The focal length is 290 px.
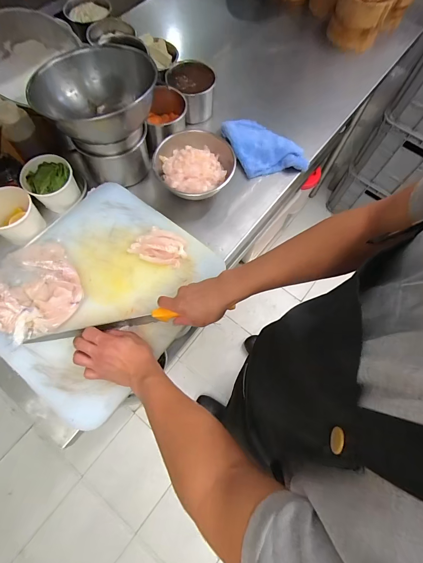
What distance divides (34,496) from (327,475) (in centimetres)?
139.4

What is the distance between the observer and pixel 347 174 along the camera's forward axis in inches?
50.58

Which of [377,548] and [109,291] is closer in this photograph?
[377,548]

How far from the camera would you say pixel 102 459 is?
3.924ft

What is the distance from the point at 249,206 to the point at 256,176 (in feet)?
0.267

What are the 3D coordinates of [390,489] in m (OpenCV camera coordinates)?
(0.081, 0.094, 0.131)

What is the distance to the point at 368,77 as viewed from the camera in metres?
1.047

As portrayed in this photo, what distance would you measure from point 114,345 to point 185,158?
40.3 cm

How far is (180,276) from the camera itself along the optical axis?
1.856 ft

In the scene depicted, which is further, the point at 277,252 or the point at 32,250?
the point at 32,250

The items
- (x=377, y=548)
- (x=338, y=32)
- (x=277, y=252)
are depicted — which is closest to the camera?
(x=377, y=548)

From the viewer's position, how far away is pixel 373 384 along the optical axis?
6.67 inches

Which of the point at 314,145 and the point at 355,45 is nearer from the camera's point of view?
the point at 355,45

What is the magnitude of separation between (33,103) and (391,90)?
121.6cm

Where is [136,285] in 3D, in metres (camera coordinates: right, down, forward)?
(-0.142, 0.008, 0.552)

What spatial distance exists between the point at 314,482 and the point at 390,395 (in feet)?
0.281

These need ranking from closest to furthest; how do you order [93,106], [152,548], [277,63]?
[93,106] < [277,63] < [152,548]

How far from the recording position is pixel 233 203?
0.672 metres

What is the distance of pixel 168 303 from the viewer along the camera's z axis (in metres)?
0.474

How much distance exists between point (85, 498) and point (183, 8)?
6.159ft

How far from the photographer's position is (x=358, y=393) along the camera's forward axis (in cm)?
17.7

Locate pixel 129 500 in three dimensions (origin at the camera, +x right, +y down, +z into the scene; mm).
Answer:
(-320, 858, 1129)

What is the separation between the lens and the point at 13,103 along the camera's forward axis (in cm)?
52.3
